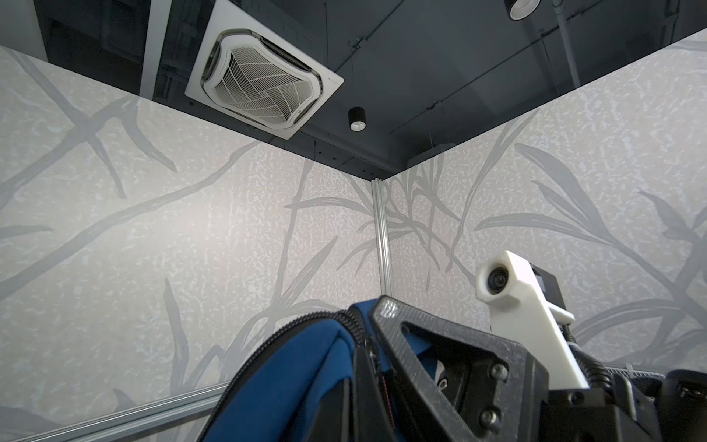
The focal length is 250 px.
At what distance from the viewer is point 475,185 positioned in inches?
28.83

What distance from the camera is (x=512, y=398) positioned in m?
0.107

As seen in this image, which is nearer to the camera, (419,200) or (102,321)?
(102,321)

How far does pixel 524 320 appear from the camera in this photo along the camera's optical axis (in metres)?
0.157

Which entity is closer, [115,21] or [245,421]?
[245,421]

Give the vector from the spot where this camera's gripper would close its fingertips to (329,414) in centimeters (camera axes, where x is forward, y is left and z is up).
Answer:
(-3.1, 0.5, 0.5)

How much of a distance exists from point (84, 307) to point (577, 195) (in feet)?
3.219

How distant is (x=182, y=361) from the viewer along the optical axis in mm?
472

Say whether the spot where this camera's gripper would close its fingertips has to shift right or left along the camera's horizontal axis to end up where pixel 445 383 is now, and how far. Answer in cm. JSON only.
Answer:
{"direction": "right", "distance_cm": 5.3}

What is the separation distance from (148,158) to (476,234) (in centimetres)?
81.5

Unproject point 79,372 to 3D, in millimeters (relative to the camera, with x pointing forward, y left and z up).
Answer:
(383, 423, -220)

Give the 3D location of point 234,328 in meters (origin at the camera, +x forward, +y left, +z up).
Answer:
(0.546, 0.261, -0.222)

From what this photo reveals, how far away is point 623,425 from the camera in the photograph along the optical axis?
0.091 meters

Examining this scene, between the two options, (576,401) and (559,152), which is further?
(559,152)

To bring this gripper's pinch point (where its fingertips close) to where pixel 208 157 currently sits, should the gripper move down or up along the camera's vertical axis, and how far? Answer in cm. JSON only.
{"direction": "up", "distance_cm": 18.9}

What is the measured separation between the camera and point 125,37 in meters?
1.948

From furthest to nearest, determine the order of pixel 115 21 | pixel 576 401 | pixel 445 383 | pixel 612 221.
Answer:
pixel 115 21
pixel 612 221
pixel 445 383
pixel 576 401

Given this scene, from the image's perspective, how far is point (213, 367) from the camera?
19.79 inches

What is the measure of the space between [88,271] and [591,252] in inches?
38.12

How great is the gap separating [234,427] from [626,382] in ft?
0.478

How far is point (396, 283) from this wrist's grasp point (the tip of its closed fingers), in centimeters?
82.4

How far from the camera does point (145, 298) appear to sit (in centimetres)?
45.6

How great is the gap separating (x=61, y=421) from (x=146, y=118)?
1.636 feet

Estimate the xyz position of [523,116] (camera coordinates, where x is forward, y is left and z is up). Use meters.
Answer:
(0.660, -0.456, 0.257)

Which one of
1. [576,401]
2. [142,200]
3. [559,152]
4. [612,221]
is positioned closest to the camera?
[576,401]

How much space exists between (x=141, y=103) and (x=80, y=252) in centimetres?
29.5

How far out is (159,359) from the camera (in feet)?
1.477
